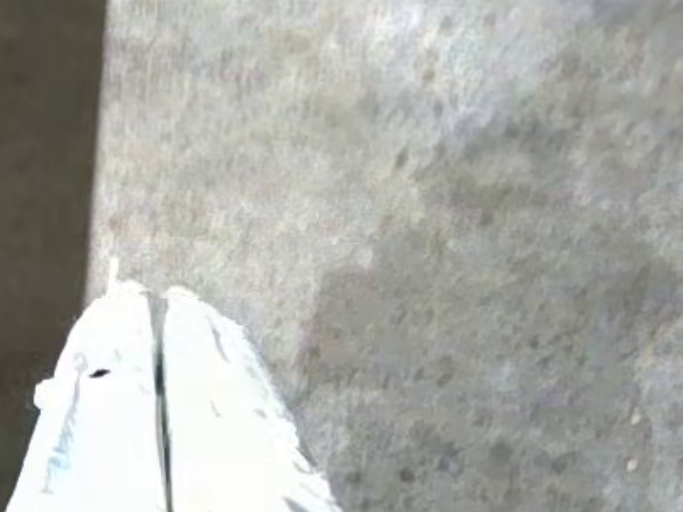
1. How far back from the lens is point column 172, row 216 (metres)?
About 0.567 metres
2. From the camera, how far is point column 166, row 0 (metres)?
About 0.575 metres
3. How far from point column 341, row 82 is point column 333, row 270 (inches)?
About 3.8 inches
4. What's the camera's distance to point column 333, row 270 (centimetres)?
About 58.2 centimetres
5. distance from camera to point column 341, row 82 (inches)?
About 23.2 inches
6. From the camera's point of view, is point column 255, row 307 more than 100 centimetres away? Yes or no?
No
